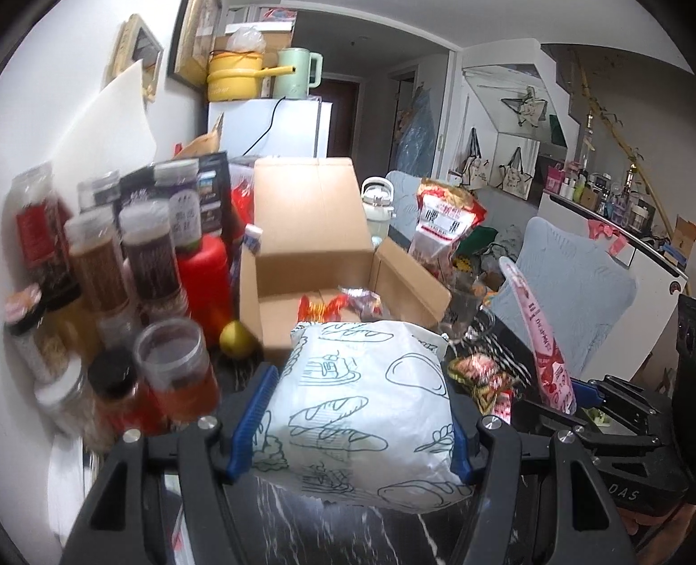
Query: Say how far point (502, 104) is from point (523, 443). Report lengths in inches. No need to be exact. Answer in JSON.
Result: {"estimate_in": 110}
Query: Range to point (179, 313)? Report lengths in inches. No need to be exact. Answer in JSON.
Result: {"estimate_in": 11}
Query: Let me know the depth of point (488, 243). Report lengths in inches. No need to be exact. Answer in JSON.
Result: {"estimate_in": 85}
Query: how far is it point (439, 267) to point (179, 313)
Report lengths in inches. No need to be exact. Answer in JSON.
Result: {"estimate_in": 19}
